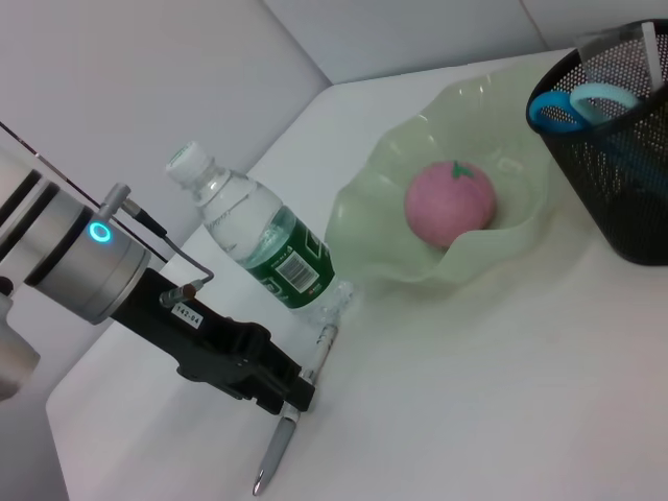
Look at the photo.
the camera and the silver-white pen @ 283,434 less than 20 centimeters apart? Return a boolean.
false
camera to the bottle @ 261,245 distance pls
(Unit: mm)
473
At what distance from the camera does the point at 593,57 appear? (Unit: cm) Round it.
29
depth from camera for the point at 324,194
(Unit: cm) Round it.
70
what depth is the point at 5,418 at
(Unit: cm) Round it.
81
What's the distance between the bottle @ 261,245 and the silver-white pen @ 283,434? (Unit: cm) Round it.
14
